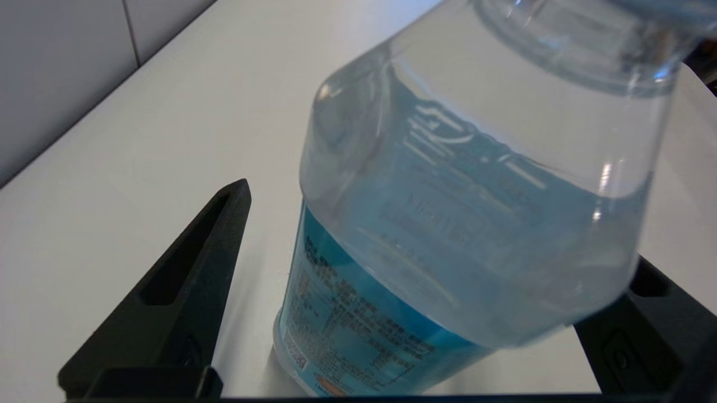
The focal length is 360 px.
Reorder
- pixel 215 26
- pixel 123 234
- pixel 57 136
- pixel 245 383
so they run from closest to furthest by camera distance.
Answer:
pixel 245 383 → pixel 123 234 → pixel 57 136 → pixel 215 26

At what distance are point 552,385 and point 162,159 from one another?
0.790 feet

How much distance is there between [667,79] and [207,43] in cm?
54.9

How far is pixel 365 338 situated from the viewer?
0.08 metres

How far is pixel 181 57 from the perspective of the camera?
268mm

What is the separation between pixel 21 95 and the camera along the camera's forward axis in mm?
173

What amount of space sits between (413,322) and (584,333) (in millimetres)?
51

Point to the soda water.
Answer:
[358,313]

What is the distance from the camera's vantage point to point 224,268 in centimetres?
9.5

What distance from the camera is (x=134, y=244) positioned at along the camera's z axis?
0.564ft

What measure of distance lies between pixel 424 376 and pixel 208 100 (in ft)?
0.76

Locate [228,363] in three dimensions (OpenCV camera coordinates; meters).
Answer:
(-0.056, 0.066, 0.150)

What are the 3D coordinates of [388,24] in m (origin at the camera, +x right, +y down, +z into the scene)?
(0.026, -0.193, 0.382)

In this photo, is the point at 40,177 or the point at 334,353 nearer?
the point at 334,353

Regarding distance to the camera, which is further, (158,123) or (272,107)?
(272,107)

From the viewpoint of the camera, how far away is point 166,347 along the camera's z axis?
65mm

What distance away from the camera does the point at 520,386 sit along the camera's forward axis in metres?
0.17

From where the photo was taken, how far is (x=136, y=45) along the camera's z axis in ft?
0.79
